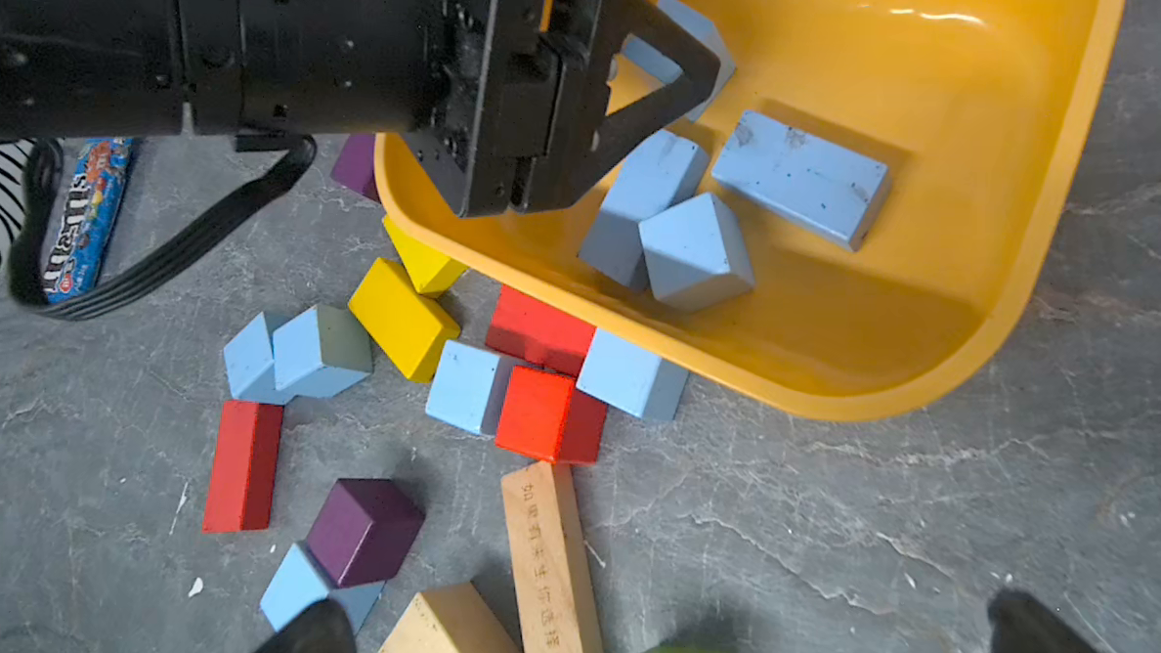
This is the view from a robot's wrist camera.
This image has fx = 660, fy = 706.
the blue building block at x=783, y=168 span across: 30 mm.
front-most of the blue building block at x=783, y=168, the yellow block at x=411, y=326: The blue building block.
longest extent of the blue building block at x=783, y=168: 61 mm.
